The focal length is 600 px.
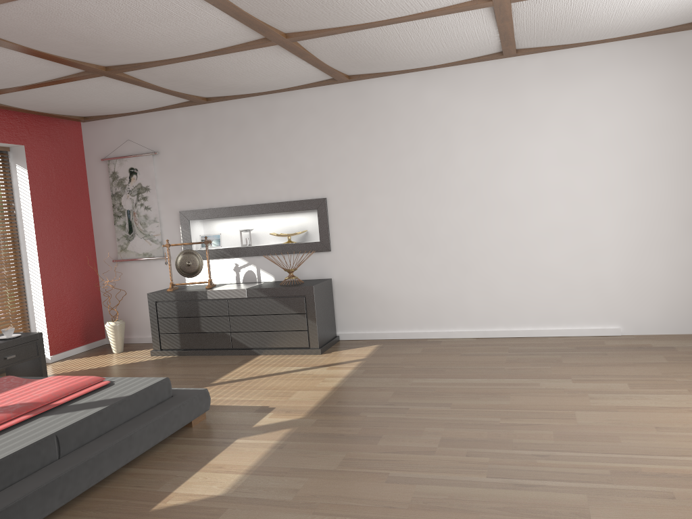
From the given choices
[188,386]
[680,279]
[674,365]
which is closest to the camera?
[674,365]

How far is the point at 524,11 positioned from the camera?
3.76 metres

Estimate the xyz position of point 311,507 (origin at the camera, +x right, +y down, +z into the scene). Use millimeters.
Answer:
(-142, 1035, 2497)

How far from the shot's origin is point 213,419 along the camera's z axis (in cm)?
374

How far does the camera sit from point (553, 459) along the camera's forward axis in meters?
2.76

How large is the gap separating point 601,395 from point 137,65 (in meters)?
3.76

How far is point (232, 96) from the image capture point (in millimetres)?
5540

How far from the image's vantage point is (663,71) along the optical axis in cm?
475

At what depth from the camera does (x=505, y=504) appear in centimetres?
239

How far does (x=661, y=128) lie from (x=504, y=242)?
4.98ft

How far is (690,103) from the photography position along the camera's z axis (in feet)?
15.5

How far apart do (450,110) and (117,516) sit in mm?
4087

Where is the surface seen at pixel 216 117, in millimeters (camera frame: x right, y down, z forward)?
(-1283, -1410, 5940)

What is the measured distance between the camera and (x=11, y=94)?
4.78m

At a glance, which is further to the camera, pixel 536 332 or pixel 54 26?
pixel 536 332

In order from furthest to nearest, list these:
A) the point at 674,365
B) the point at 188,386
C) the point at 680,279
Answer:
the point at 680,279 > the point at 188,386 > the point at 674,365

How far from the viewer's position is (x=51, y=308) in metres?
5.88

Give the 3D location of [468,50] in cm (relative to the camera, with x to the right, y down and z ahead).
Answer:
(92, -157, 450)

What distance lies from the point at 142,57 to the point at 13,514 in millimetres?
2853

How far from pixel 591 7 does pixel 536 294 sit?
2.40 m

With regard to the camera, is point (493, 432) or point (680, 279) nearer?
point (493, 432)

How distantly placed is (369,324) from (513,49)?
2.69 meters
